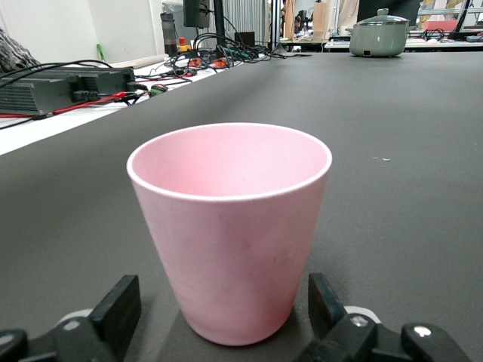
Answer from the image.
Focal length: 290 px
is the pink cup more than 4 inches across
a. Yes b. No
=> b
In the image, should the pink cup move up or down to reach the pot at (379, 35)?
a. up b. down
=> a
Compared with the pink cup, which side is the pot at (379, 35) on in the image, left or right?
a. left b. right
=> b
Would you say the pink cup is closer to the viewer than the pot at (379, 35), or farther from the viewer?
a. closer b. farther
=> a
